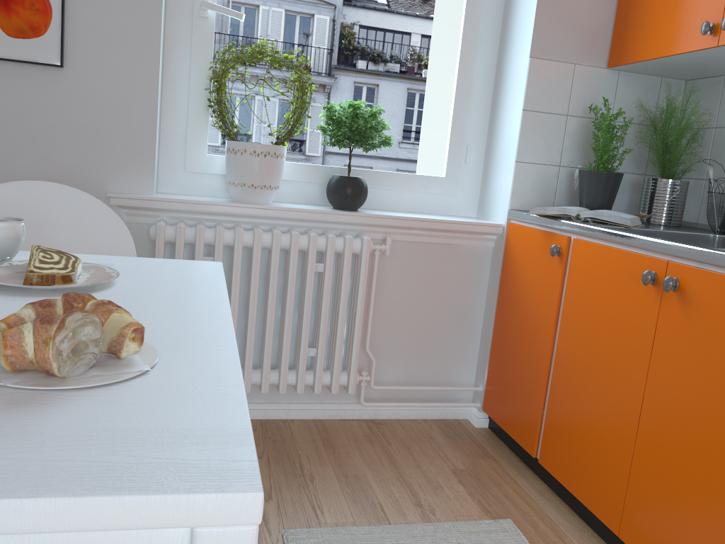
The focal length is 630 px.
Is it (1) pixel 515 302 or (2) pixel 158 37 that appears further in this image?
(1) pixel 515 302

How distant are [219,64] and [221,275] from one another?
129 centimetres

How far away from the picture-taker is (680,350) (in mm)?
1490

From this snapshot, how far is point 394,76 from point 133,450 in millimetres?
2194

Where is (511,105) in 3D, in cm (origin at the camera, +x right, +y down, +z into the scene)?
(64, -60, 238)

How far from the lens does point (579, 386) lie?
1.87 meters

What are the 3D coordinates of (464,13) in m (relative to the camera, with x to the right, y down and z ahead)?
(0.47, -0.98, 2.44)

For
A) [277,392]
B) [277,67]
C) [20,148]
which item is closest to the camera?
[20,148]

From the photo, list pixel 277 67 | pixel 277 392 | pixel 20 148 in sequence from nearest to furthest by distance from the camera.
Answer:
pixel 20 148, pixel 277 67, pixel 277 392

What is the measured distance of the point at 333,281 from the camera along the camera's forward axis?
2.34 meters

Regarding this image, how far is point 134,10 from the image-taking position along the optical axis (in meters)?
2.03

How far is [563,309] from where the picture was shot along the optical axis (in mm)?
1966

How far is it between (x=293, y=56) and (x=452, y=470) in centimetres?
152

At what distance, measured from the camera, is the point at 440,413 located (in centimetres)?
252

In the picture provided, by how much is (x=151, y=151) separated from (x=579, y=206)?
152 cm

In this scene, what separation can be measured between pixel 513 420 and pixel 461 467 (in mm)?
265

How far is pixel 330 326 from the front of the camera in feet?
7.74

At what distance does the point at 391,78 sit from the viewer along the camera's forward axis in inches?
95.4

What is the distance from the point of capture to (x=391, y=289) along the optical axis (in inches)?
94.5

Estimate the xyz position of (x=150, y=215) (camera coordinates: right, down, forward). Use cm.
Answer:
(-66, -17, 214)

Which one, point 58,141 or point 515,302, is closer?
point 58,141

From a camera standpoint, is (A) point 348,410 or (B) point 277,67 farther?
(A) point 348,410

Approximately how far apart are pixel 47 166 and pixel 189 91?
554mm
